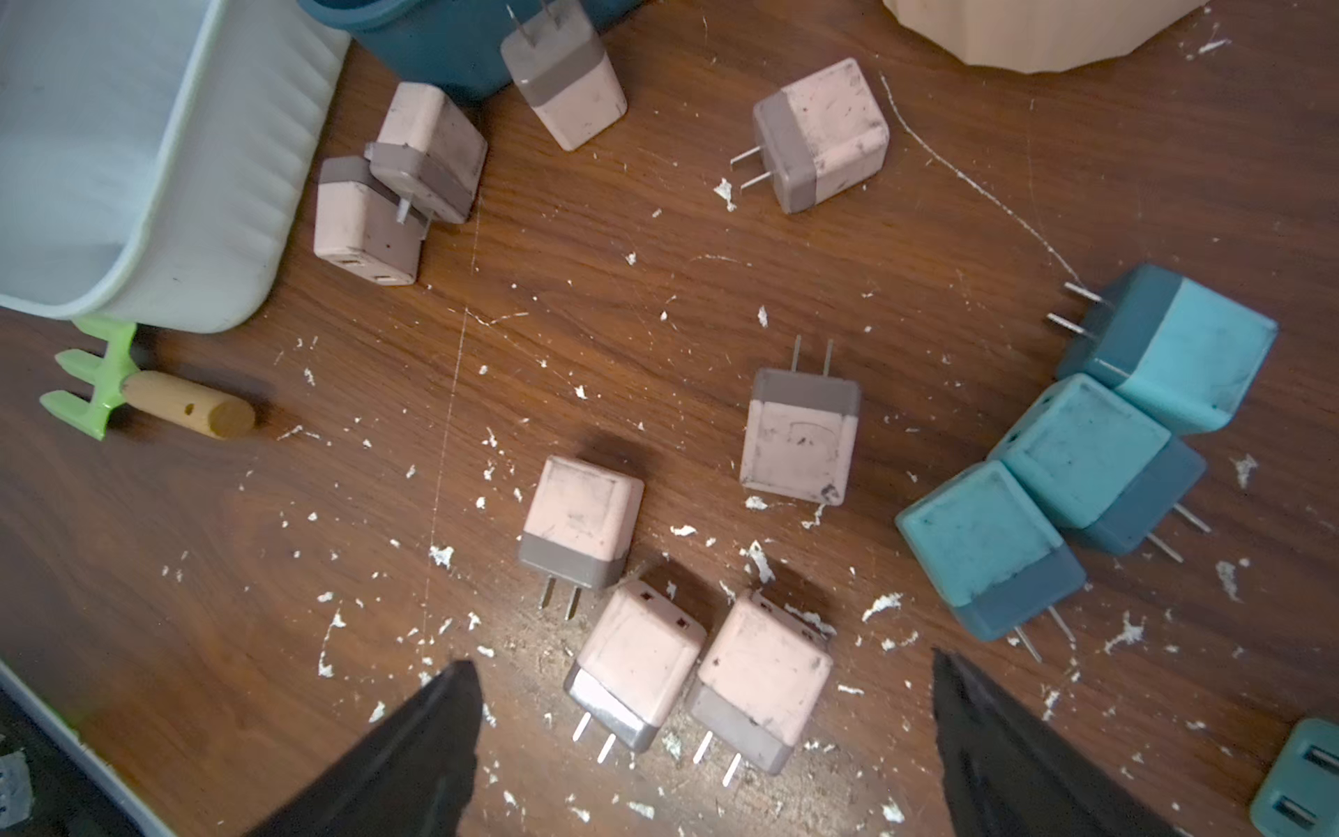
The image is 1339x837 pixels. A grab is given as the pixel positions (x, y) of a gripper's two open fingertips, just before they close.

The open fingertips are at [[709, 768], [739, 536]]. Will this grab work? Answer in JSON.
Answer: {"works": true}

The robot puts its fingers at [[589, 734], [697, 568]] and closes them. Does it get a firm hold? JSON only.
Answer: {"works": true}

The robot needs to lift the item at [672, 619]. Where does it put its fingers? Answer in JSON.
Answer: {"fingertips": [[703, 751], [736, 544]]}

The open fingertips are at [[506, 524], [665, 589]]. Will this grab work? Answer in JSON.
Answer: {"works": false, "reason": "blocked"}

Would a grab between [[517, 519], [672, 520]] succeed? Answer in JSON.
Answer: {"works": true}

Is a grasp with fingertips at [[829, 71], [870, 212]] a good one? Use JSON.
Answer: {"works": true}

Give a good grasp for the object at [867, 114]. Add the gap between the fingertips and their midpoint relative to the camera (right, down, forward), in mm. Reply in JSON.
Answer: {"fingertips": [[741, 190], [891, 119]], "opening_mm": 70, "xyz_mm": [58, -112, 212]}

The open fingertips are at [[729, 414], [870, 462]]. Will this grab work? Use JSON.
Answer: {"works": true}

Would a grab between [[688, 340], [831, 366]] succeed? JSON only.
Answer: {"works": false, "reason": "finger_hits_object"}

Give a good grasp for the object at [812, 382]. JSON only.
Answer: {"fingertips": [[724, 427], [876, 453]]}

